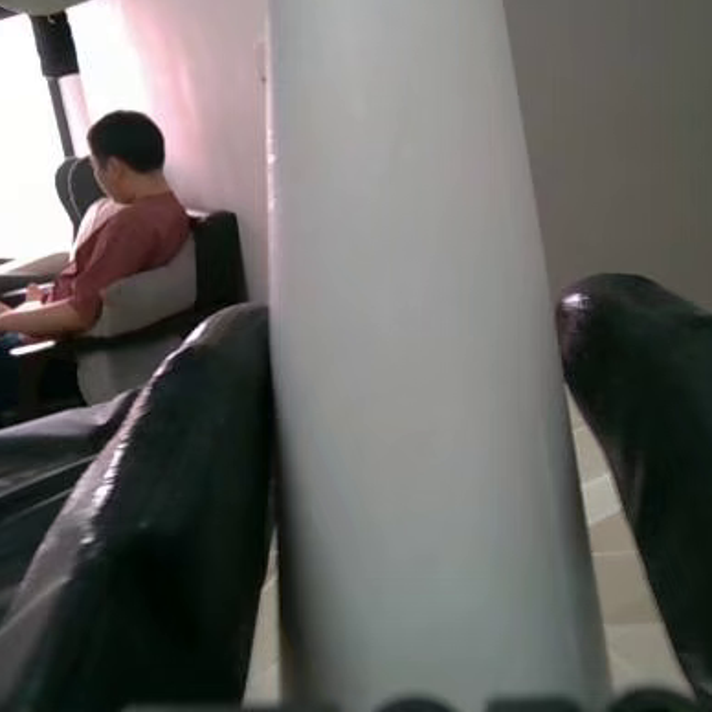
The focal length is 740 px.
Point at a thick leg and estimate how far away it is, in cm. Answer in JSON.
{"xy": [437, 556], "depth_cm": 7.0}
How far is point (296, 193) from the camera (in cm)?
8.7
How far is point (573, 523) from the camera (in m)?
0.077
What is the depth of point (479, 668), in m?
0.067
